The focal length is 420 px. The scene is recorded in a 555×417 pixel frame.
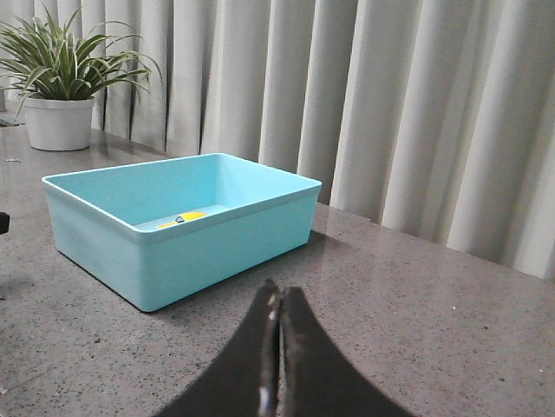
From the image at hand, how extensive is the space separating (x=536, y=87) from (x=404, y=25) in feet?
0.76

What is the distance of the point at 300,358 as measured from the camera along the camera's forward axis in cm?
7.7

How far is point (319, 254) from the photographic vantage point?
0.65m

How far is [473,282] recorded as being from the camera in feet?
1.99

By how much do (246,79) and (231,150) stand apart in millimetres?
168

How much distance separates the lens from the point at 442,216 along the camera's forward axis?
2.463 feet

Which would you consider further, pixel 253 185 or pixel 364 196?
pixel 364 196

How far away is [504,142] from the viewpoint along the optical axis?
64.4cm

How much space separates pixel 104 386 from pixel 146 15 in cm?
99.2

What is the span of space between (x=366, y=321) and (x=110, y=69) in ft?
3.09

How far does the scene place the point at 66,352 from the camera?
0.40 m

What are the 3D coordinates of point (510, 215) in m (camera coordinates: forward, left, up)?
(0.681, -0.365, -0.026)

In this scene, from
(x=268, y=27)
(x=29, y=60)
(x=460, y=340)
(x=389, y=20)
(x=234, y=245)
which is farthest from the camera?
(x=29, y=60)

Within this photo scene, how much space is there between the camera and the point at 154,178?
2.276ft

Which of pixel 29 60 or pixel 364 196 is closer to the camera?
pixel 364 196

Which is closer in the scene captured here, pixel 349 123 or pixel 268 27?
pixel 349 123

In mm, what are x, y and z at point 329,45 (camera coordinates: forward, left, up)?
(786, -90, 283)

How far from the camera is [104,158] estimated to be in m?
1.08

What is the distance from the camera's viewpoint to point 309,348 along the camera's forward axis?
0.08m

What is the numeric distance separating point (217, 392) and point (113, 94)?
4.565ft

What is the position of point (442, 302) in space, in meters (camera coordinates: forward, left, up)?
(0.545, -0.206, -0.131)

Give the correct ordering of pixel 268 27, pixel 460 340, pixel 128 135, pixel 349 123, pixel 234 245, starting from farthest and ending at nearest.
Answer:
pixel 128 135
pixel 268 27
pixel 349 123
pixel 234 245
pixel 460 340
